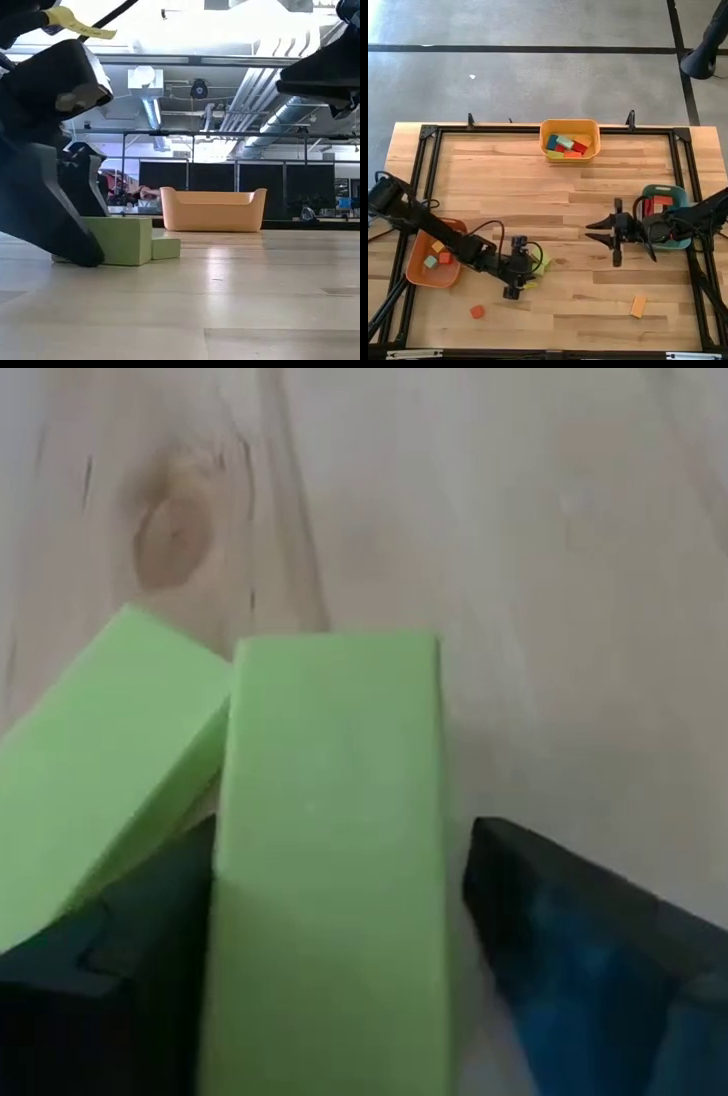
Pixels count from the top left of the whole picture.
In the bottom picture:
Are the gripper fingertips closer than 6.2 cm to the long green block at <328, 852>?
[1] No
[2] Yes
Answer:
[2]
